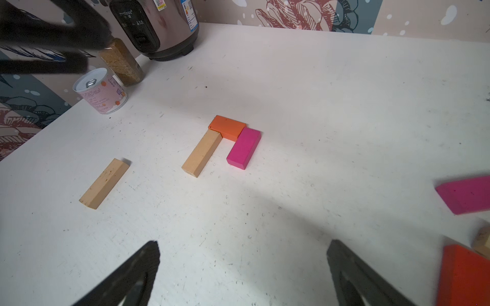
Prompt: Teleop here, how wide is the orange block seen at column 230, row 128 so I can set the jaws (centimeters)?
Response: 3.2

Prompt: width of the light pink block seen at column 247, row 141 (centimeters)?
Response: 3.1

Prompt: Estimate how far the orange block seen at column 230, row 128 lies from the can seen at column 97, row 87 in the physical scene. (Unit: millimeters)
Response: 302

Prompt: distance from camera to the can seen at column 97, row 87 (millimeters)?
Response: 354

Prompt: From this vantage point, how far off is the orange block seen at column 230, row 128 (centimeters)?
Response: 28.0

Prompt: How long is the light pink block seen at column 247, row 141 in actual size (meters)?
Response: 0.062

